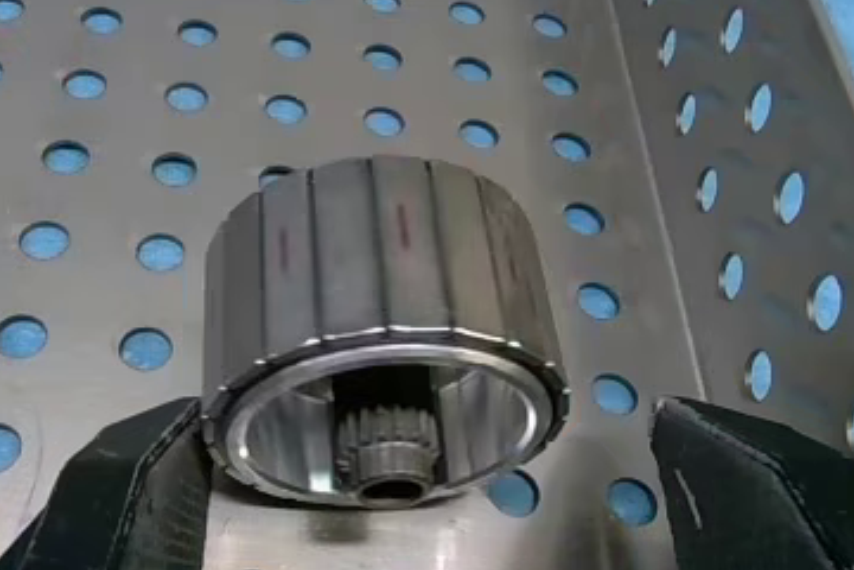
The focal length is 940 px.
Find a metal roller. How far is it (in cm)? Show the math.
Location: (385, 374)
Opposite edges: (385, 157), (385, 507)
Size in the image = 507 - 157 = 350 px
True size ≈ 3.6 cm
Distance from the camera = focal length · true size / size in the image = 940 · 3.6 / 350 = 9.7 cm
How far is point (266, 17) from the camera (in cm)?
15.2
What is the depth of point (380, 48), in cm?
15.3
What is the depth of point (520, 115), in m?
0.149
